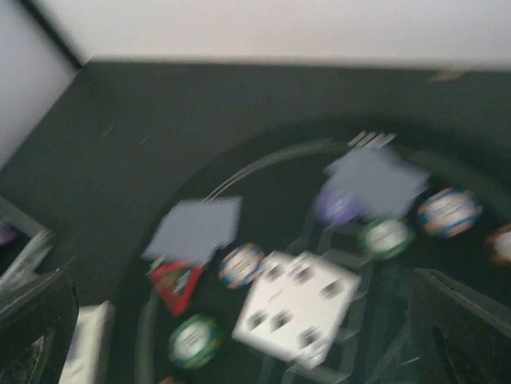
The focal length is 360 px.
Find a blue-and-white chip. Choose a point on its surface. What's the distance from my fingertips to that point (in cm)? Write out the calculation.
Where the fingertips would meet: at (241, 289), depth ≈ 9.6 cm
Blue-and-white chip: at (240, 266), depth ≈ 38.3 cm
Ahead = object depth - fingertip depth = 38.3 - 9.6 = 28.7 cm
Right of the fingertips ≈ 0.7 cm
Down from the fingertips ≈ 7.6 cm
Straight-line distance = √(ahead² + right² + down²) = √(28.7² + 0.7² + 7.6²) = 29.7 cm
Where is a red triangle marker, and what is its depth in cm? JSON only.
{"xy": [175, 280], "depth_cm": 39.4}
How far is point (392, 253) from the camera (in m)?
0.34
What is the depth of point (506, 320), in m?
0.06
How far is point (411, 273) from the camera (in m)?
0.33
